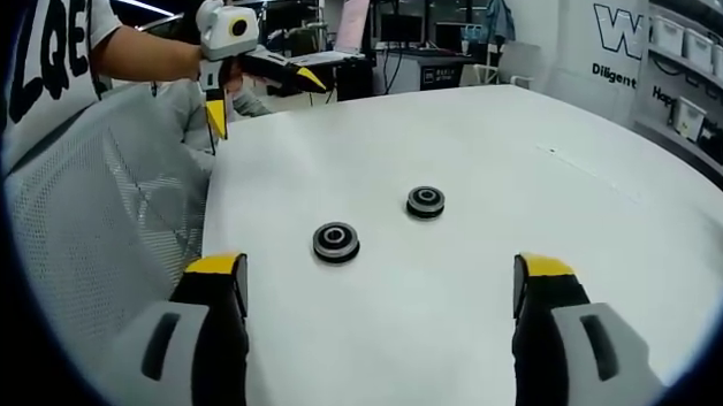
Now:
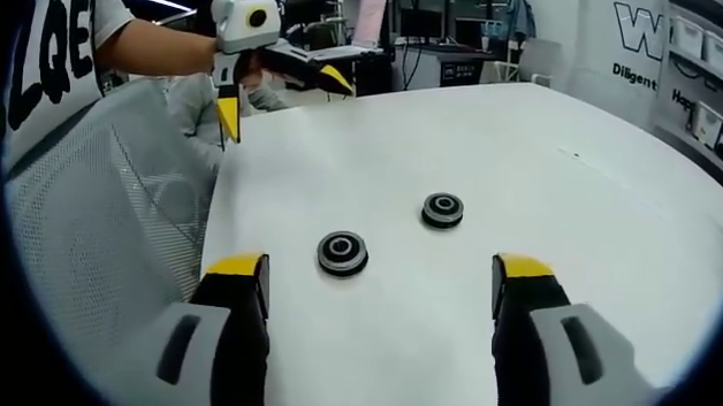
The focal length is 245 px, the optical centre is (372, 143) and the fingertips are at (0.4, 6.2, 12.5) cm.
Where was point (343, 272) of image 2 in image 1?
[337, 258]
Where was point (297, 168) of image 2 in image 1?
[282, 169]
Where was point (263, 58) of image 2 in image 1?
[243, 63]
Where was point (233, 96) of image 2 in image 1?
[219, 98]
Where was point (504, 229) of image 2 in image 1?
[485, 219]
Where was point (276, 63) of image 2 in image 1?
[256, 68]
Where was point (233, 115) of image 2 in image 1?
[220, 116]
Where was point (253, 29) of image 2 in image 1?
[235, 37]
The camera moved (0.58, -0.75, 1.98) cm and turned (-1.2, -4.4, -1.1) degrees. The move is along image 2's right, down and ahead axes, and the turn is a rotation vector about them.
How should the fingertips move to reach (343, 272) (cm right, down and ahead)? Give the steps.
Match in image 1: (337, 258)
Lens distortion: too large to triangulate
Depth ~ 17.4 cm
Right of the camera ~ -2.3 cm
Down from the camera ~ 10.2 cm
From the fingertips = (right, down, depth) - fingertips = (-2.3, 10.2, 17.4) - (0.4, 6.2, 12.5) = (-2.7, 4.0, 4.9) cm
Is that point where the fingertips would close? no
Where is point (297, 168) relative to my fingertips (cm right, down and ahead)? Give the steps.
Match in image 1: (282, 169)
Lens distortion: small
With the camera's turn undone = (282, 169) rotated by (1.2, 4.4, 1.1) degrees = (303, 162)
Disparity in x = 303 - 297 = 6 px, too small to triangulate
Depth ~ 33.5 cm
Right of the camera ~ -10.6 cm
Down from the camera ~ 3.5 cm
From the fingertips = (right, down, depth) - fingertips = (-10.6, 3.5, 33.5) - (0.4, 6.2, 12.5) = (-11.0, -2.7, 21.0) cm
Is that point where the fingertips would close? no
